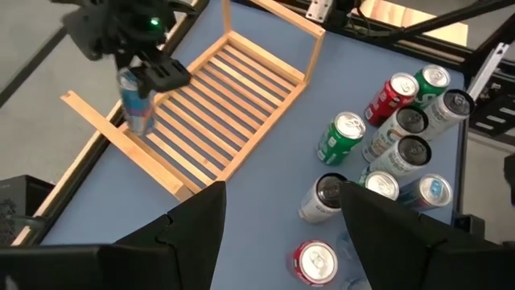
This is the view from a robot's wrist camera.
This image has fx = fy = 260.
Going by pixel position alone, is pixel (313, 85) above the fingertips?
Yes.
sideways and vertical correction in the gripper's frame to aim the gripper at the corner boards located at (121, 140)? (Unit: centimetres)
Go 22 cm to the left and 7 cm down.
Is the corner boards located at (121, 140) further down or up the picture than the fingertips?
In the picture, the corner boards located at (121, 140) appears further up.
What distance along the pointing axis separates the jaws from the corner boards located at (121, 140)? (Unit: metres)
0.27 m forward.
